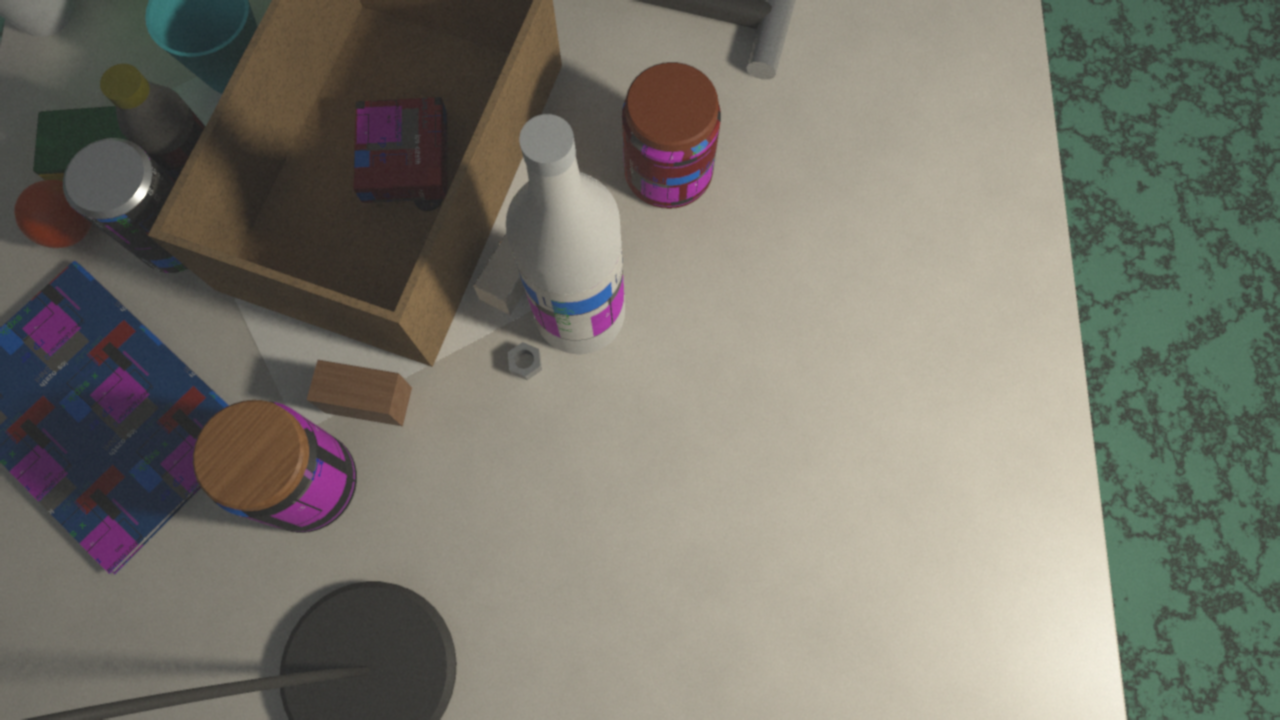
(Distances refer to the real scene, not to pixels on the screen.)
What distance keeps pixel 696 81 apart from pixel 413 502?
398mm

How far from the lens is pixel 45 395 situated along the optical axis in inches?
32.42

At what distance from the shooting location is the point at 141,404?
0.82 meters

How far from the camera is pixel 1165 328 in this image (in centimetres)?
171.8

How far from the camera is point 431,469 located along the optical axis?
81.5cm

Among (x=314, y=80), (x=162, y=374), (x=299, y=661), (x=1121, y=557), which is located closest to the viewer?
(x=299, y=661)

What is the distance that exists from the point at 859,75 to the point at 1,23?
5.712 ft

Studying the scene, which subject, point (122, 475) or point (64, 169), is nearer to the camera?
point (122, 475)

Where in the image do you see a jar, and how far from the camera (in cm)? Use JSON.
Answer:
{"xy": [274, 467], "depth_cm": 68.5}

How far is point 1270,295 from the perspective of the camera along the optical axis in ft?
5.69

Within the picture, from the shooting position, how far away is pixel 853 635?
0.78 metres

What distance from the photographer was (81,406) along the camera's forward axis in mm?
821

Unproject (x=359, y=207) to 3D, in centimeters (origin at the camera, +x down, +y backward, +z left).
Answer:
(-13.2, -87.3, 24.2)

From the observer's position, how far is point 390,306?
0.85 meters

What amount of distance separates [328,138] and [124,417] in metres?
0.29

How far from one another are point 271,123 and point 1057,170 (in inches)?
26.53

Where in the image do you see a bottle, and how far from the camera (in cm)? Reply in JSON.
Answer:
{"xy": [566, 242], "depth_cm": 63.8}

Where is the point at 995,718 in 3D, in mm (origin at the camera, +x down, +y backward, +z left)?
(270, -762, -268)
